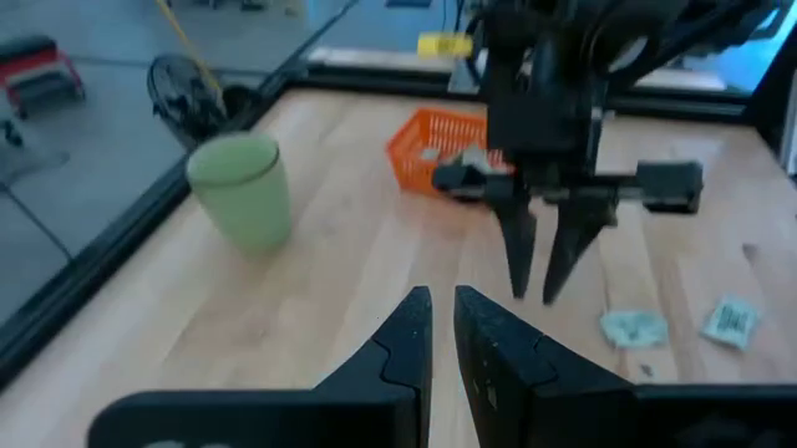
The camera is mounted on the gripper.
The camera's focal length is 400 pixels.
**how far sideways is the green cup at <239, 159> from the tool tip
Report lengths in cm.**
left: 17.4cm

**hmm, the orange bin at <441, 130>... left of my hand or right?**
right

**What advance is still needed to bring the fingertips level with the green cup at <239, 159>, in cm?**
roughly 30.7cm

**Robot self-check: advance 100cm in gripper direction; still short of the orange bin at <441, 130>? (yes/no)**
no

